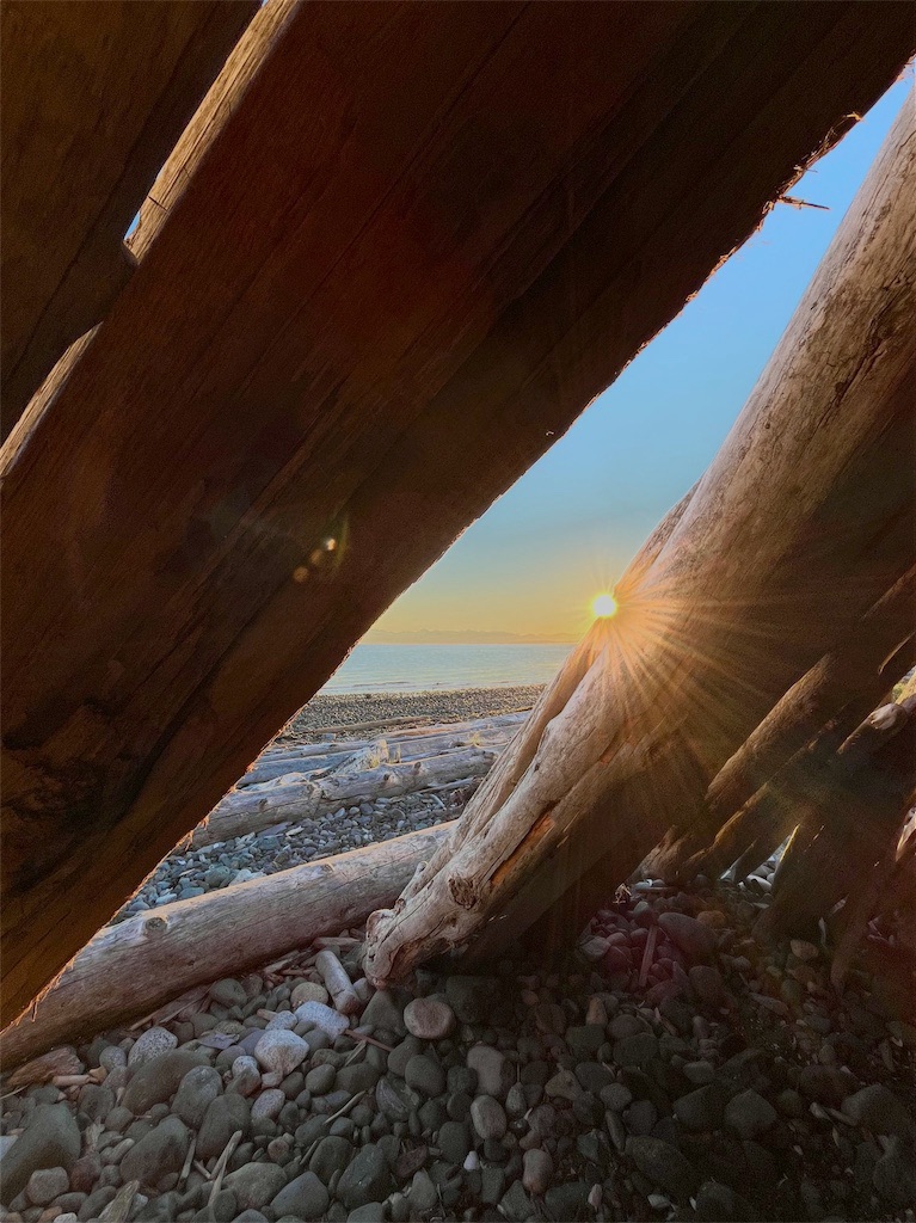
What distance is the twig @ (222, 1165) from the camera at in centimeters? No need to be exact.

Roughly 93 cm.

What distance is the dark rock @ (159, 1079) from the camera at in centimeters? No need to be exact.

Roughly 101 cm.

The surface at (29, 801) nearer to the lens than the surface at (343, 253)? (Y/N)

N.

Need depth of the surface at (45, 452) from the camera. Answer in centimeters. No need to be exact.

Roughly 55 cm.

